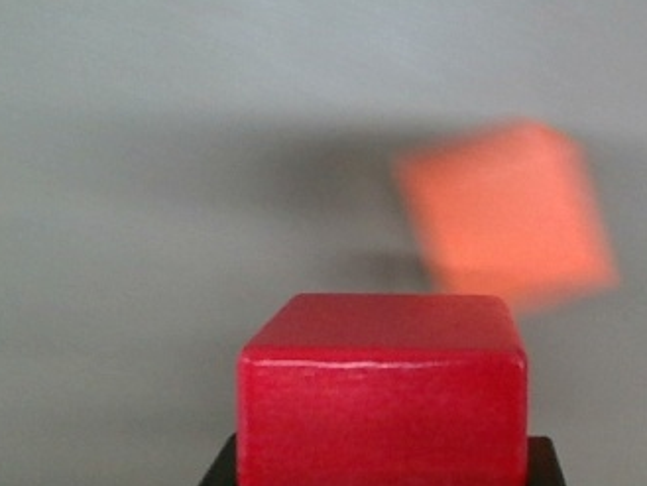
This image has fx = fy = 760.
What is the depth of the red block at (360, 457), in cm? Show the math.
Physical size ≈ 4.9 cm
Edges: (238, 457), (526, 457)
Size in the image = 526 − 238 = 288 px
Distance = focal length × physical size / size in the image = 760 × 4.9 / 288 = 12.9 cm
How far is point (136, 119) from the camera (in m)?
0.263
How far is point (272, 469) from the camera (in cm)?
12.9
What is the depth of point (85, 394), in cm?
27.5
